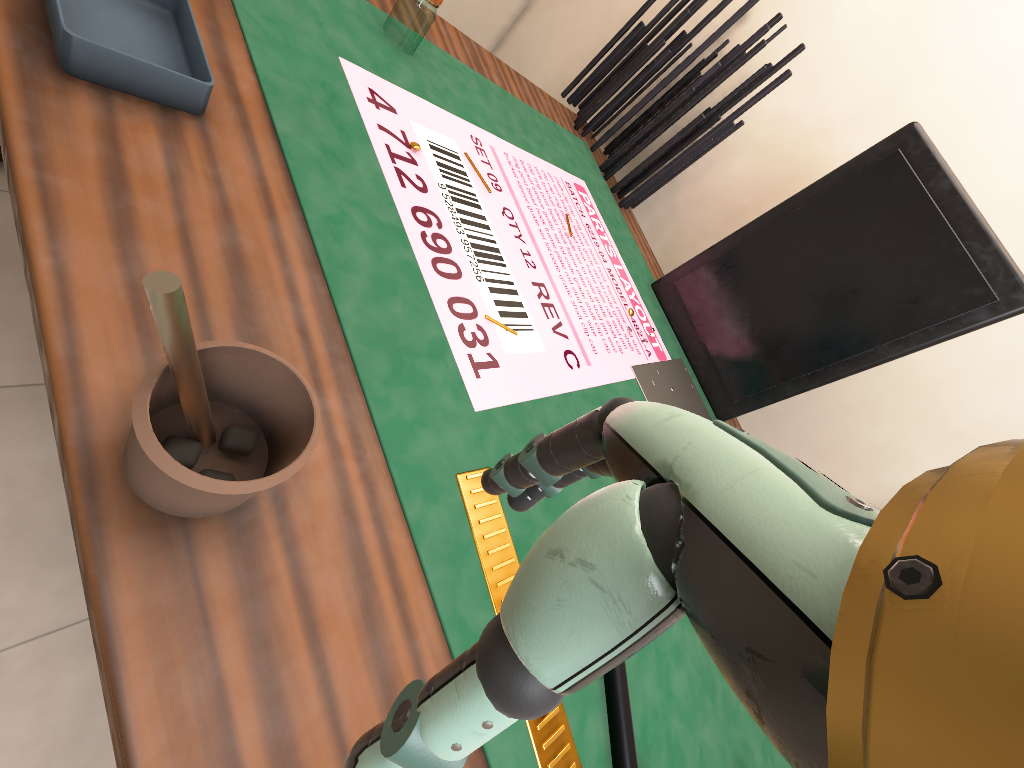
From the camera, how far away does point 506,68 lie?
4.135 ft

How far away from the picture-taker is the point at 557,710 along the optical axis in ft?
1.567

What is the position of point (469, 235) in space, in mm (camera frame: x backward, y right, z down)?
(-756, -73, -255)

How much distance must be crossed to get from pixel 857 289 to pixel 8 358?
177.0cm

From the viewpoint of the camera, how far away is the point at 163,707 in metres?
0.287

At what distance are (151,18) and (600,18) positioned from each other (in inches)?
66.93

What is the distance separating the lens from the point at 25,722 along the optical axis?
678 mm

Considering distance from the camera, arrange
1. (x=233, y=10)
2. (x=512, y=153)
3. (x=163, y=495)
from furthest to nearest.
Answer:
(x=512, y=153) > (x=233, y=10) > (x=163, y=495)

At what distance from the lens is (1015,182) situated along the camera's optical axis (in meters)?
1.064

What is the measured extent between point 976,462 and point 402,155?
80.4 centimetres

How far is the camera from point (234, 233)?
0.461 m

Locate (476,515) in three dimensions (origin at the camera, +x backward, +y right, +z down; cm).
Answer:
(-51.8, -4.2, 15.5)

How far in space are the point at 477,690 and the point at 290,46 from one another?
838 mm

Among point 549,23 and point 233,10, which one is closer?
point 233,10

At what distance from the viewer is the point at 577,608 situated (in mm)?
73

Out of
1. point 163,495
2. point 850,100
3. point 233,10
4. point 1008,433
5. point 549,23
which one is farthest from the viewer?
point 549,23

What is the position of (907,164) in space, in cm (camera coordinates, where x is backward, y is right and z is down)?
(-94.8, 85.1, -47.2)

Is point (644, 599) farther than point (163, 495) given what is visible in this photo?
No

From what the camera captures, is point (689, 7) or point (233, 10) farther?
point (689, 7)

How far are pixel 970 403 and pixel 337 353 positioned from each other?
5.054ft

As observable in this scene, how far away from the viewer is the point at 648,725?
1.882ft

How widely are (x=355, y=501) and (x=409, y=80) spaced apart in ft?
2.625

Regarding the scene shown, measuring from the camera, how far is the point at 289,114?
0.579m
